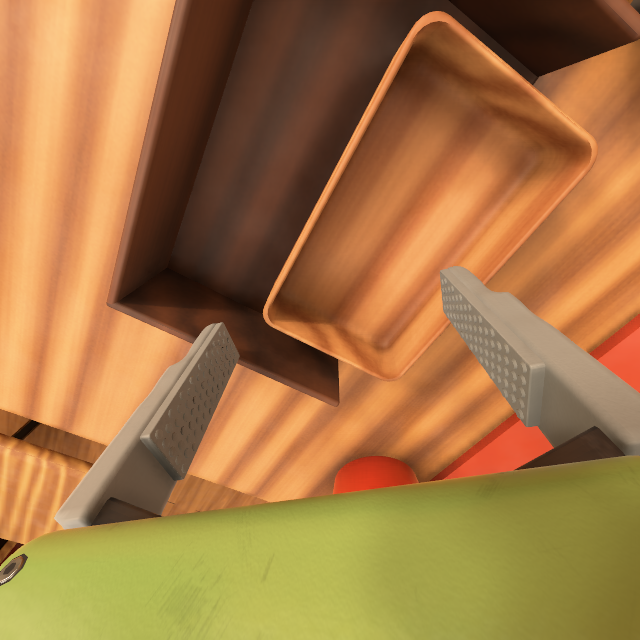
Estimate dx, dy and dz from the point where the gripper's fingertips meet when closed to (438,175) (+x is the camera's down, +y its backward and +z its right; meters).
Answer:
(-0.078, -0.018, 0.060)

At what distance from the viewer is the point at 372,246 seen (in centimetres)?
18.4

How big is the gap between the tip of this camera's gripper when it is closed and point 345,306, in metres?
0.060

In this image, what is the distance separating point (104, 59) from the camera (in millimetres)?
153

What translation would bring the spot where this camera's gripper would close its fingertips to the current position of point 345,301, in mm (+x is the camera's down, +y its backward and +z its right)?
(-11, -56, 12)

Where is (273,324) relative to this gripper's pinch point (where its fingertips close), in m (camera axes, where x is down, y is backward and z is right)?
(0.004, -0.024, -0.032)

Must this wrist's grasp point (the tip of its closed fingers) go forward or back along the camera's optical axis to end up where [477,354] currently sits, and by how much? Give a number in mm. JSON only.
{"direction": "back", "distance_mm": 38}

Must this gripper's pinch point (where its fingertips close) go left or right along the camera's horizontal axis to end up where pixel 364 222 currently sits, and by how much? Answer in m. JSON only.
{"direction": "right", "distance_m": 0.021}

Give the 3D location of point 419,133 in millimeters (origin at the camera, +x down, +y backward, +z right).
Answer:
(-96, -155, 51)

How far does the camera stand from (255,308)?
0.703 feet

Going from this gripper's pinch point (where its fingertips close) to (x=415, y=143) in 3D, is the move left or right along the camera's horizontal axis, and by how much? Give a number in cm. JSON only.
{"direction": "right", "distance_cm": 4.5}

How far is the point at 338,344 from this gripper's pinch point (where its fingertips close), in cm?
4.7

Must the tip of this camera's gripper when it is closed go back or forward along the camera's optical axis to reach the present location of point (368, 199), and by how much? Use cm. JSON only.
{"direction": "forward", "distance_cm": 2.5}

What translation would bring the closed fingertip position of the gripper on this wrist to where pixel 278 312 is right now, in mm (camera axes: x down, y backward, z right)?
(-3, -37, -31)

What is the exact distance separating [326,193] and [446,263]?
3.72 inches

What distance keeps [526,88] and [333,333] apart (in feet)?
0.481

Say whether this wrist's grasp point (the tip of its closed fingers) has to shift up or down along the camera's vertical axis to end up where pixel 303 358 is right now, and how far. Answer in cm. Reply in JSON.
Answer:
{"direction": "down", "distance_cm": 2.7}

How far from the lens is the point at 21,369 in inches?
10.07

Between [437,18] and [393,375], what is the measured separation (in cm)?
16.4

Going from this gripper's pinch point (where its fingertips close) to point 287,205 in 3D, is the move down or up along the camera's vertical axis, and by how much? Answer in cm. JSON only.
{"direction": "up", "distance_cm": 6.7}
